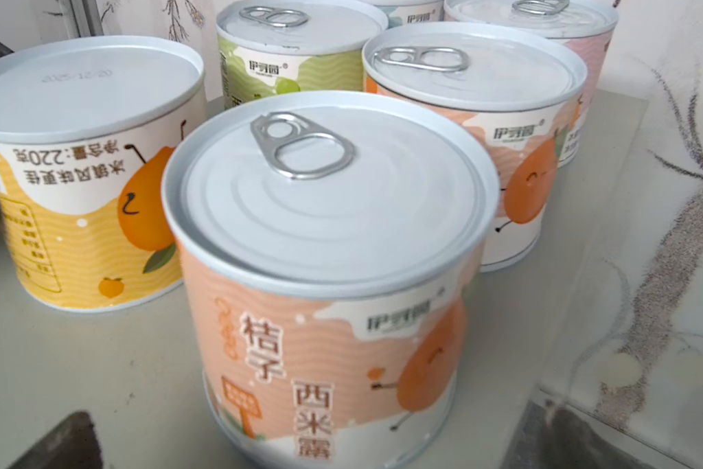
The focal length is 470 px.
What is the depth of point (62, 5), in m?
0.712
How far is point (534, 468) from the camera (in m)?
0.451
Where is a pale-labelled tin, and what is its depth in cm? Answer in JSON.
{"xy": [28, 115], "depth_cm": 13.3}
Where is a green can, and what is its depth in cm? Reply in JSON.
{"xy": [294, 40], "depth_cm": 18.8}
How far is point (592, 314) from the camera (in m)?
0.476
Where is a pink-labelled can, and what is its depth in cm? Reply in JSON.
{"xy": [568, 17], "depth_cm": 21.1}
